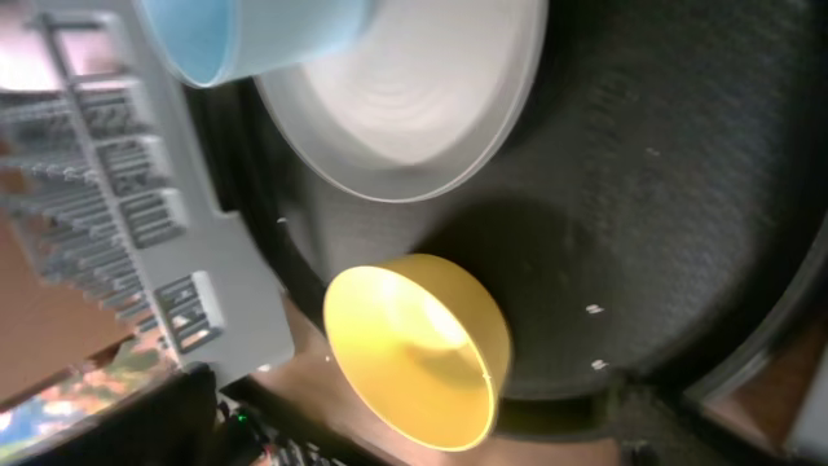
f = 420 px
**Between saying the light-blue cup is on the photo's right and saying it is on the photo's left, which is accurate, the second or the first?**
The second

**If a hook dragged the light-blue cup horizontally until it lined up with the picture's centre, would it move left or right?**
Right

